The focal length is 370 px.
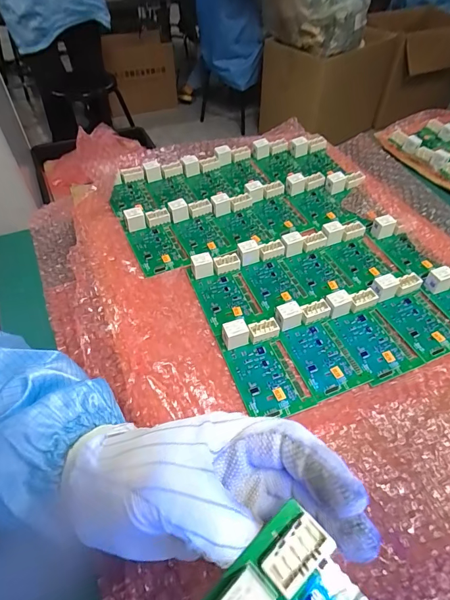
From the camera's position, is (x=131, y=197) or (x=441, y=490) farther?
(x=131, y=197)

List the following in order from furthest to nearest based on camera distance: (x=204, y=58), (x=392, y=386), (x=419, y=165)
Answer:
(x=204, y=58), (x=419, y=165), (x=392, y=386)

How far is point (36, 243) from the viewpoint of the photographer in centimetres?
49.1

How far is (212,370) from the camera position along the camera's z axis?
1.097 ft

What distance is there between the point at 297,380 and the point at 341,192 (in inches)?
12.11

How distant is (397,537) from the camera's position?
0.260m

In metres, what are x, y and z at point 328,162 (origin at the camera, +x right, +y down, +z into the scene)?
(0.158, -0.210, 0.567)

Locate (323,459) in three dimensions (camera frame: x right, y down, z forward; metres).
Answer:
(0.044, 0.071, 0.164)

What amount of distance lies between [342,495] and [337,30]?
7.169 ft

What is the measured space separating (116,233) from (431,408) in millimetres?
382

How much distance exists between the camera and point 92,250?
397 mm

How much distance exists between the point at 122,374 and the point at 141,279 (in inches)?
4.86

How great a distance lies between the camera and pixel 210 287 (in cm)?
41.2

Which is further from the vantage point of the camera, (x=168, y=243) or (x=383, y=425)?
(x=168, y=243)

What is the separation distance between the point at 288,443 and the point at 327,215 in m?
0.382

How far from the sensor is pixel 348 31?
5.913ft

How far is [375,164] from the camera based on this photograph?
0.588 meters

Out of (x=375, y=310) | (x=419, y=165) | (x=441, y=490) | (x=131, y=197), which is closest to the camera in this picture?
(x=441, y=490)

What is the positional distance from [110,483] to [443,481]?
25.2cm

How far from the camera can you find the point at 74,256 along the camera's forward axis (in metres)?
0.396

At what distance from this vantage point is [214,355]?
35.3 centimetres

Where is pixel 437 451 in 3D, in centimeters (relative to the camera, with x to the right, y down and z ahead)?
(17.1, 12.2, 29.9)

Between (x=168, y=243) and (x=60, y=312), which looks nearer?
(x=60, y=312)
